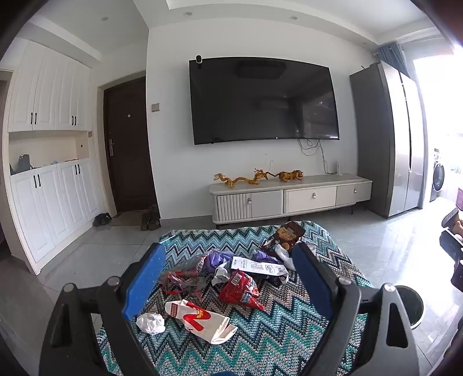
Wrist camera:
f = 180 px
Point to a crumpled white tissue, then give the depth in centimetres. (150,323), 23.6cm
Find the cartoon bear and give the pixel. I can't find the cartoon bear in this picture.
